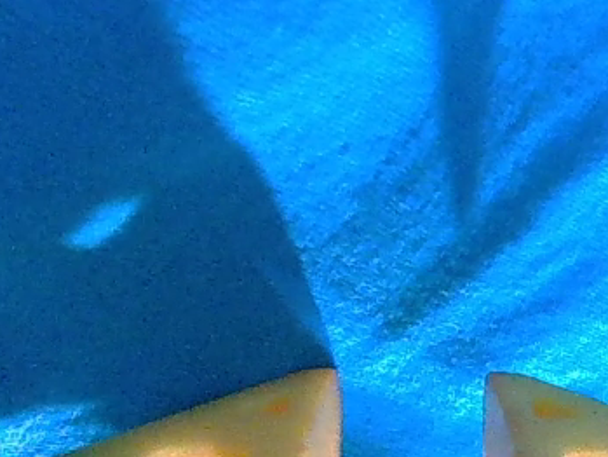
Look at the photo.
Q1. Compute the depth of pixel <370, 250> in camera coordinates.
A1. Roughly 8.2 centimeters.

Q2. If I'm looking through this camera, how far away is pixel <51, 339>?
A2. Estimated at 7.9 centimeters.

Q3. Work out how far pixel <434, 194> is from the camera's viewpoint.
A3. Looks like 8.0 centimeters.

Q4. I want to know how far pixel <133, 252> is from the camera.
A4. The camera is 7.6 centimeters from pixel <133, 252>.

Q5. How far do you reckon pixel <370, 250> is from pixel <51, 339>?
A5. Approximately 3.6 centimeters.

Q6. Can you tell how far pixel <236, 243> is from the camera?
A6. Close to 7.8 centimeters.

